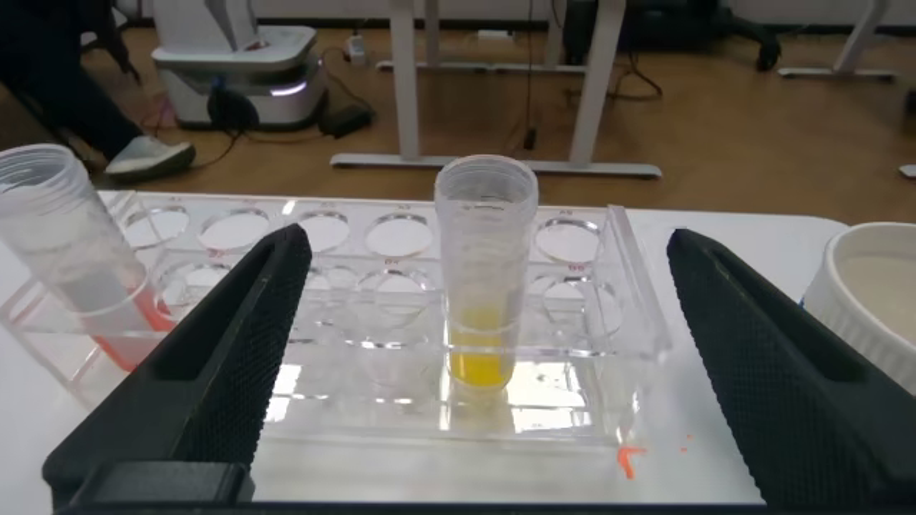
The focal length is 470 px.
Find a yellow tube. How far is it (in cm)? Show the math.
Position in the image: (484, 272)
Edge pixels: (442, 271), (525, 271)
Size in the image = 525 - 442 = 83 px
Physical size: about 2.7 cm
Depth = focal length * physical size / size in the image = 470 * 2.7 / 83 = 15.3 cm
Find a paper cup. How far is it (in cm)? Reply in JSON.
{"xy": [872, 292], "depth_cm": 16.8}
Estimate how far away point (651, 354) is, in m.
0.154
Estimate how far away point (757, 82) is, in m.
2.266
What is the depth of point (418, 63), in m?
2.426
